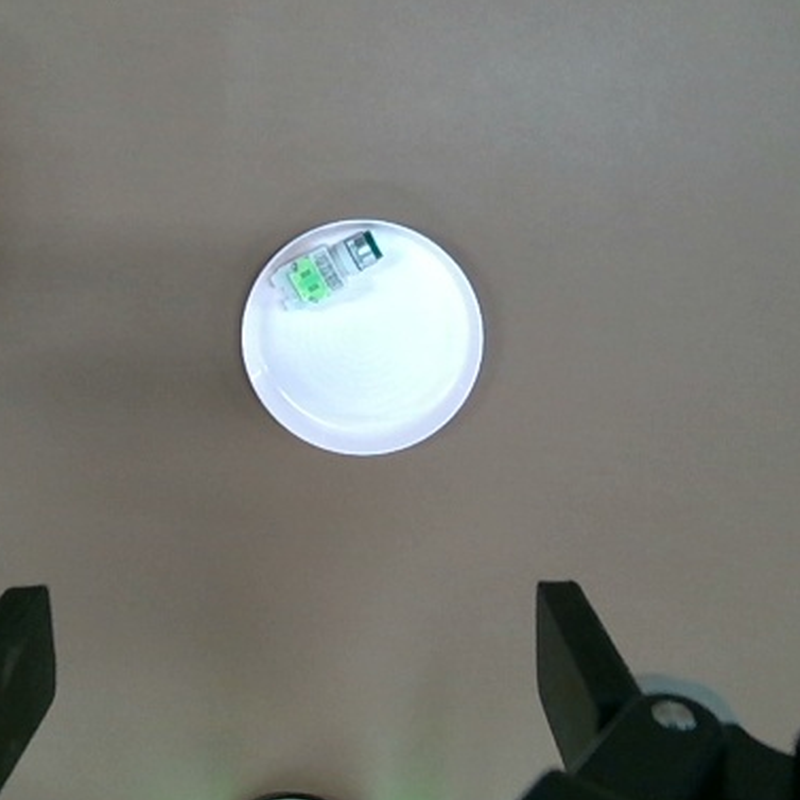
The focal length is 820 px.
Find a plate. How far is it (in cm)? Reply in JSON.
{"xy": [370, 370], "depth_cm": 65.0}
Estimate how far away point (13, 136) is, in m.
0.631
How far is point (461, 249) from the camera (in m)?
0.632
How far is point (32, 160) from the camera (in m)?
0.634
